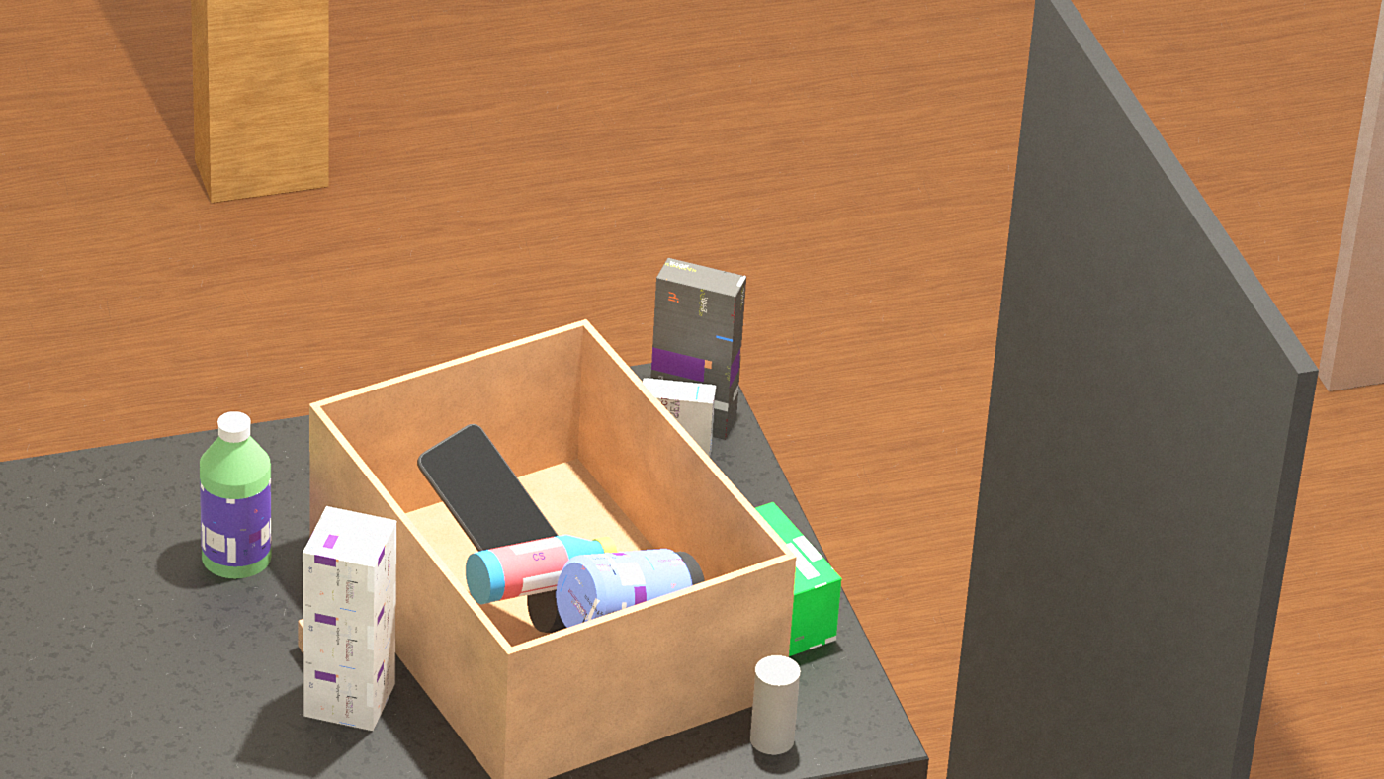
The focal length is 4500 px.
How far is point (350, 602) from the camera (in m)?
4.073
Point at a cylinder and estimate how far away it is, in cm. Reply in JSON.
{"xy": [775, 705], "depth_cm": 412.7}
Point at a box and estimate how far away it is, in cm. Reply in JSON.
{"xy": [349, 618], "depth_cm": 408.5}
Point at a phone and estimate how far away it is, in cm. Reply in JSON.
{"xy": [482, 491], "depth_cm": 421.8}
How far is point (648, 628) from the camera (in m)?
4.077
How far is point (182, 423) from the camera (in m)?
5.762
